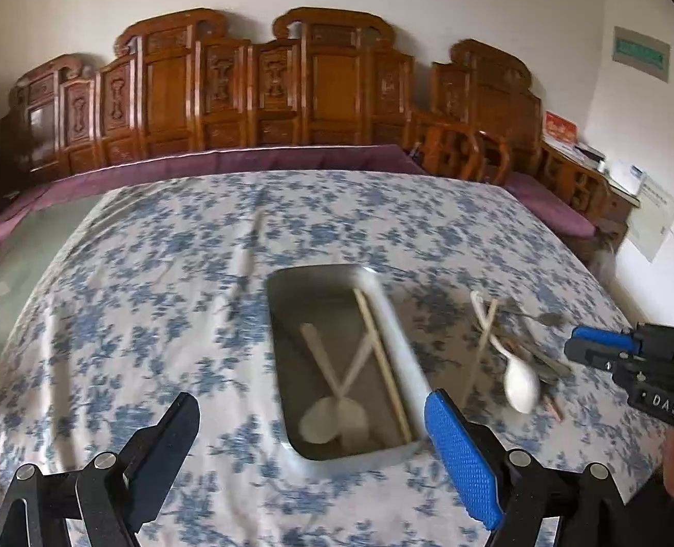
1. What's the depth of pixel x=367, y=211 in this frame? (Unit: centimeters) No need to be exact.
approximately 58cm
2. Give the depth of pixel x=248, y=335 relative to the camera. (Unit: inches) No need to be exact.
approximately 13in
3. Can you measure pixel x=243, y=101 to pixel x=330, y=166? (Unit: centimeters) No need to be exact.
approximately 51cm
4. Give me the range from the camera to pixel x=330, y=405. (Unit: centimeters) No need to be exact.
approximately 26cm
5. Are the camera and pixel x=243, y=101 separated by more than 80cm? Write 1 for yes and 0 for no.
1
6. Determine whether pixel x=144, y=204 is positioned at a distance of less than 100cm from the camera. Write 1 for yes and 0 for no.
1
